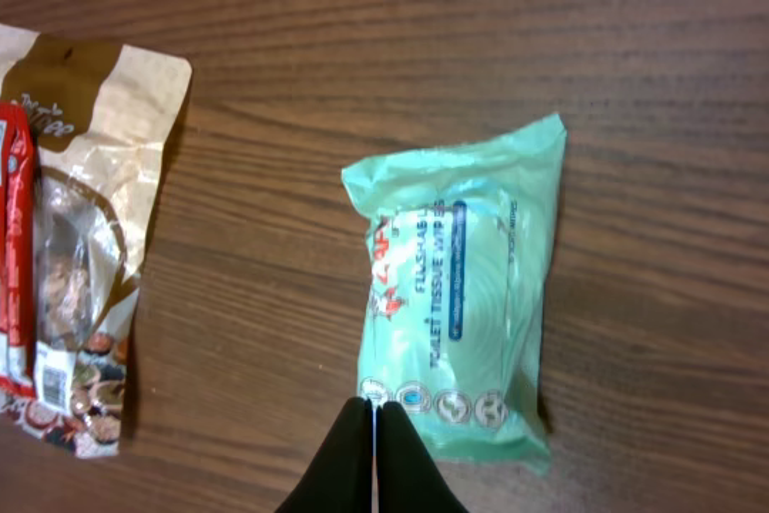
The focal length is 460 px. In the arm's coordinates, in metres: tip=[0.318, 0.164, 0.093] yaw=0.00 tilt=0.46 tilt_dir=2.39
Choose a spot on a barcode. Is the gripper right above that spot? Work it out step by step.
Barcode: at (56, 376)
Going straight down, the gripper lands at: (448, 331)
Gap right in the picture ≈ -0.210 m
Gap up in the picture ≈ -0.050 m
Picture right, in the arm's axes = (cos(yaw), sin(yaw)) = (cos(0.00), sin(0.00)) = (1.000, 0.000)
Picture up, in the arm's axes = (-sin(yaw), cos(yaw)) = (0.000, 1.000)
Move = gap right * picture right + gap up * picture up = -0.210 * (1.000, 0.000) + (-0.050) * (0.000, 1.000) = (-0.210, -0.050) m
New position = tip + move = (0.318, 0.164) + (-0.210, -0.050) = (0.108, 0.114) m
Distance to move = sqrt((-0.210)^2 + (-0.050)^2) = 0.216 m
Lined up (within 0.02 m)? 0.216 >= 0.02, so no
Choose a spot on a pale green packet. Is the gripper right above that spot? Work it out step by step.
Pale green packet: at (457, 204)
Going straight down, the gripper lands at: (448, 331)
Gap right in the picture ≈ 0.001 m
Gap up in the picture ≈ 0.044 m
Picture right, in the arm's axes = (cos(yaw), sin(yaw)) = (cos(0.00), sin(0.00)) = (1.000, 0.000)
Picture up, in the arm's axes = (-sin(yaw), cos(yaw)) = (0.000, 1.000)
Move = gap right * picture right + gap up * picture up = 0.001 * (1.000, 0.000) + 0.044 * (0.000, 1.000) = (0.001, 0.044) m
New position = tip + move = (0.318, 0.164) + (0.001, 0.044) = (0.319, 0.208) m
Distance to move = sqrt(0.001^2 + 0.044^2) = 0.044 m
Lined up (within 0.02 m)? 0.044 >= 0.02, so no
